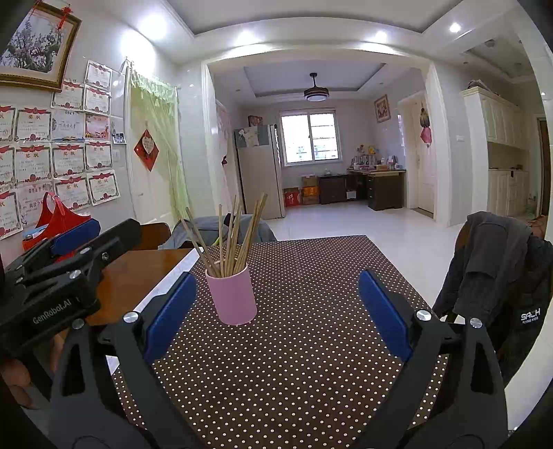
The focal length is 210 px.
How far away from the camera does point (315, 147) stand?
15.073ft

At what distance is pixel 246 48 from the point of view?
6.386 feet

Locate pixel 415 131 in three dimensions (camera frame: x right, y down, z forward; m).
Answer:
(2.396, -1.446, 2.942)

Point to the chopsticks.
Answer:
(230,238)

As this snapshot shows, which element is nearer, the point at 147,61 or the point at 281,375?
the point at 281,375

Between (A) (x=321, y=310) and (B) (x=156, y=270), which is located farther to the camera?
(B) (x=156, y=270)

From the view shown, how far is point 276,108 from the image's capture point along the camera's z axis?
436.7 cm

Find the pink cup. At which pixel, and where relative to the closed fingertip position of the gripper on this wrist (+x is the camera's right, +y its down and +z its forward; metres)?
[232, 297], offset (-0.081, 0.110, 0.223)

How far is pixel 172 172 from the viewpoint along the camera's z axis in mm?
2154

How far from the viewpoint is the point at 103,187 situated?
100.8cm

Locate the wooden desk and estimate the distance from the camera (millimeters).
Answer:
[138,273], 591 millimeters

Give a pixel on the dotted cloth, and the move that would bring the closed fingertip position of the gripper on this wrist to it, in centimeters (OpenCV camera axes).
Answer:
[294,363], offset (2.4, 19.4, 14.4)

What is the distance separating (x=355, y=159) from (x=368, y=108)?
1.317 meters

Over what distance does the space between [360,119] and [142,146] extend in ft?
14.786

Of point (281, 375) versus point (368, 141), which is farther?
point (368, 141)

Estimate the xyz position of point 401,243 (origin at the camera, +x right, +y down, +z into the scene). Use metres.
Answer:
(1.491, 0.347, 2.268)

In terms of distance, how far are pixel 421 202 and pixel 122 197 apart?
4.111 meters

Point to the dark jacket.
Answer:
(494, 269)

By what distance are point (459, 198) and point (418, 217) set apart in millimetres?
872

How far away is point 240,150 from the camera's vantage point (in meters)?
3.786

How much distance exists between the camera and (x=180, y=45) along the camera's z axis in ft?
5.169

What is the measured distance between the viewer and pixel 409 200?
335.4cm
